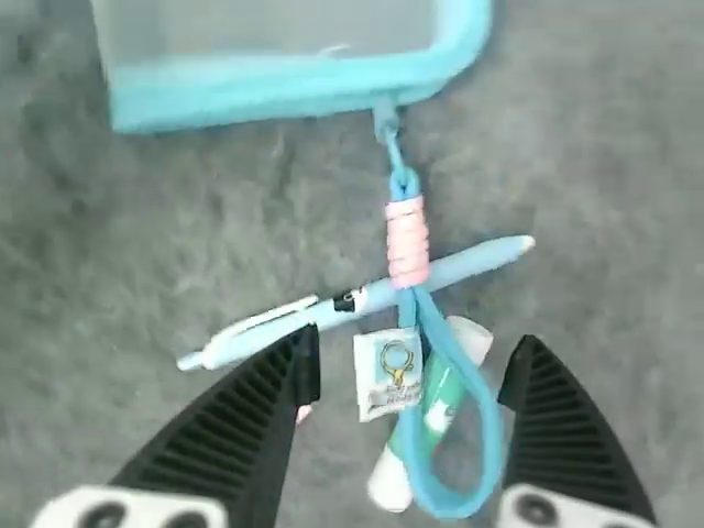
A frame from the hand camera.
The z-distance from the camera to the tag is 186 mm.
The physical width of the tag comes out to 26 mm.
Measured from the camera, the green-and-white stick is 197 mm away.
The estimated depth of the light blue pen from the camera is 195 mm.
